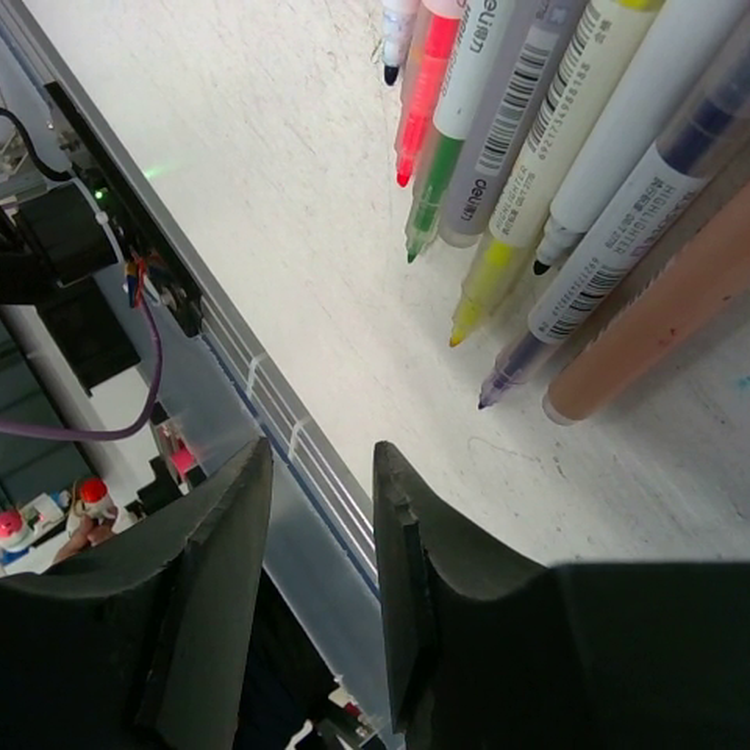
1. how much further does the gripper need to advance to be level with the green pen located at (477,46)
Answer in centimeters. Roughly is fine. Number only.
3
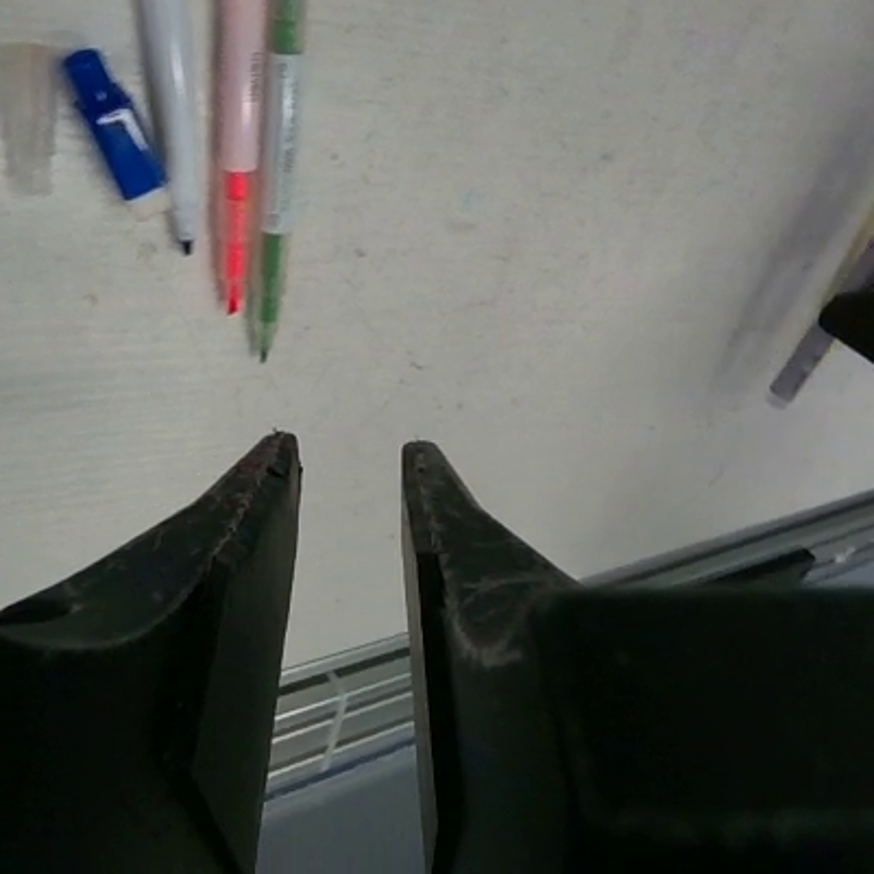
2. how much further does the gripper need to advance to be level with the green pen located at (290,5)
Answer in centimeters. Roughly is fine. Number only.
11
